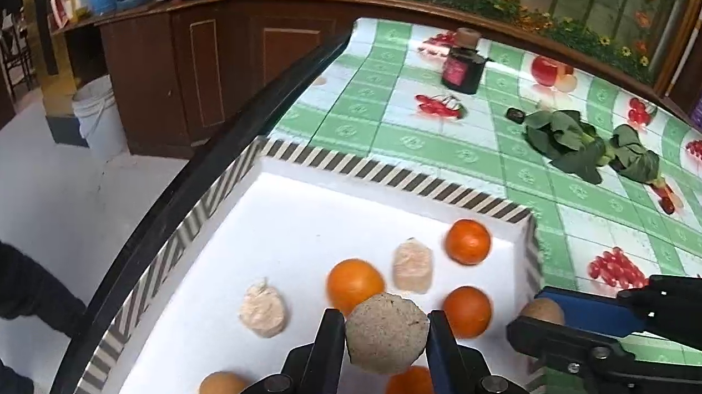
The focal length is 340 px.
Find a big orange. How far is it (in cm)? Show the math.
Position in the image: (354, 281)
Endpoints: (329, 299), (374, 268)
Span in pixels = sqrt((374 - 329)^2 + (299 - 268)^2) = 55 px
Actual span: about 3.0 cm
Depth = focal length * actual span / span in pixels = 340 * 3.0 / 55 = 18.5 cm
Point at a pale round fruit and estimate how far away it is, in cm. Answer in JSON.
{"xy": [222, 386], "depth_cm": 14.2}
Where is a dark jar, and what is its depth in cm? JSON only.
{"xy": [463, 68], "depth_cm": 42.4}
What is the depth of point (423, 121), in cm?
37.4
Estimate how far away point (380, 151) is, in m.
0.321
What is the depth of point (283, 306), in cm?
18.3
